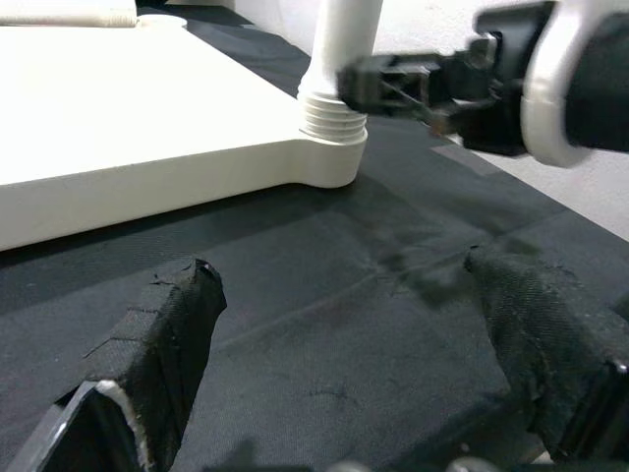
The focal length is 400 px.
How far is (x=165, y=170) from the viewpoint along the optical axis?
24.7 cm

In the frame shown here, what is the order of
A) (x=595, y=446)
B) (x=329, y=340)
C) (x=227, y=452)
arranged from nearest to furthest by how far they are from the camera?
(x=595, y=446) < (x=227, y=452) < (x=329, y=340)

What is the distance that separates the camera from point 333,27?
25.7 centimetres

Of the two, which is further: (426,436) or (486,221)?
(486,221)

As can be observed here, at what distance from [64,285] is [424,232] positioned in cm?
23.4

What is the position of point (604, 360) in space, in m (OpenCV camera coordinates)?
(0.046, 0.020, 0.063)

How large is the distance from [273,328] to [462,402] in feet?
0.324

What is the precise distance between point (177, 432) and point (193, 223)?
0.199 meters

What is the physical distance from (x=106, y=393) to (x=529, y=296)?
0.079 metres

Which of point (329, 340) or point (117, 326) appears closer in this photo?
point (117, 326)

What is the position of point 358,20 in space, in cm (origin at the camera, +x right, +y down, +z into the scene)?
(2.7, -13.8, 25.2)

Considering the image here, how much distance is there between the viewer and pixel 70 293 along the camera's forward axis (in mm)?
207

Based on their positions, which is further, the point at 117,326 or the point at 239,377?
the point at 239,377

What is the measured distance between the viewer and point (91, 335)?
0.191 meters

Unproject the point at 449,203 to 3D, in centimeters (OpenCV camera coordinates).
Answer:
(11.4, -2.9, 34.1)

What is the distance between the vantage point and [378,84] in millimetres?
208

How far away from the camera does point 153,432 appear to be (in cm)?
6.9

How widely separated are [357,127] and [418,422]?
0.202m

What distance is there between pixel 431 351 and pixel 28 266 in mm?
222

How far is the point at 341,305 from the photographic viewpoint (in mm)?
228

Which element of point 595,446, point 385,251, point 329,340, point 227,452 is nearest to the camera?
point 595,446

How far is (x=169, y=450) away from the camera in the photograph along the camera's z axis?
2.97 inches

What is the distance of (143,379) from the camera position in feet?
0.216
